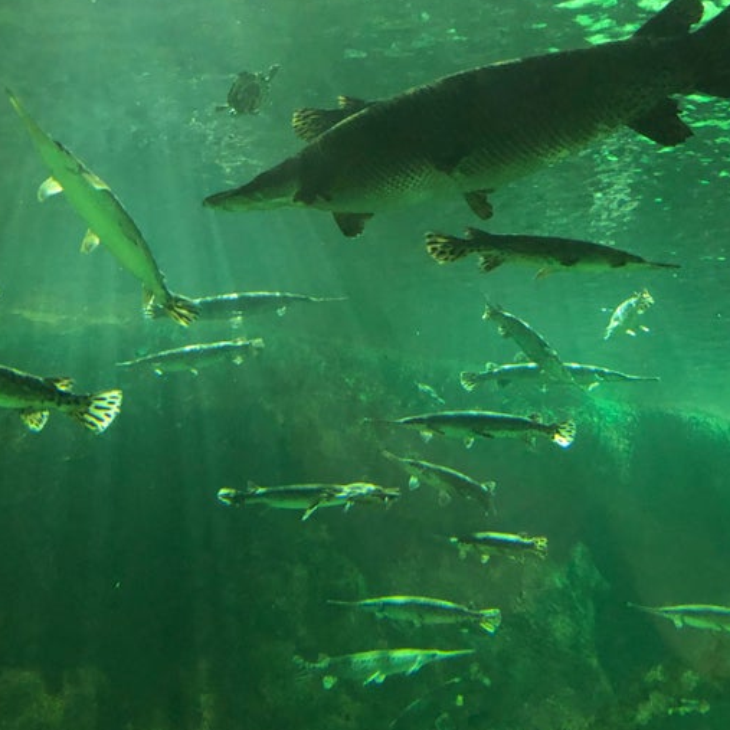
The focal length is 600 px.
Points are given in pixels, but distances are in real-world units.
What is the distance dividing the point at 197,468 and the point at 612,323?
918 centimetres

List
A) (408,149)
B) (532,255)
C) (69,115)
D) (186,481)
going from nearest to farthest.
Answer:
(408,149) < (532,255) < (186,481) < (69,115)

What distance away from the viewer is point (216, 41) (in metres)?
15.3

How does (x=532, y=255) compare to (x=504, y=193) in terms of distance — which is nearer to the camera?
(x=532, y=255)

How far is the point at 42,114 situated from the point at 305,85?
388 inches

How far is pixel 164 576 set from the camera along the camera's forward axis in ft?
38.1

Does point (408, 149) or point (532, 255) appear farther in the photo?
point (532, 255)

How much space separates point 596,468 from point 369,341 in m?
17.7

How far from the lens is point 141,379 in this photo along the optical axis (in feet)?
48.7

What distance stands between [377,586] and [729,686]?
748 cm

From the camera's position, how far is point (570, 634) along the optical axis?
13.9 m

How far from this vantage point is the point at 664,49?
179 centimetres

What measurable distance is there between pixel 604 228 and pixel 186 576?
20779 mm

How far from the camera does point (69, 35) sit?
1561cm

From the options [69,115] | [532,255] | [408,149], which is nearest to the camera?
[408,149]

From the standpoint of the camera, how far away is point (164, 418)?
14.3 metres

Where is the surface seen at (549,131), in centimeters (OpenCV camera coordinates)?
(56, -71, 181)

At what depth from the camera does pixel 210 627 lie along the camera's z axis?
36.3 feet

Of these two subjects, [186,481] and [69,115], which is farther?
[69,115]

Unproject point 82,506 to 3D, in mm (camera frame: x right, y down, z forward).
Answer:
(-5824, 2903, 12399)

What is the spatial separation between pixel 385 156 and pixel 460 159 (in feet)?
0.77

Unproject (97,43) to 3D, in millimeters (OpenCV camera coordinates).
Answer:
(-7316, -8771, 15943)

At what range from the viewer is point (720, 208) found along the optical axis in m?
20.3
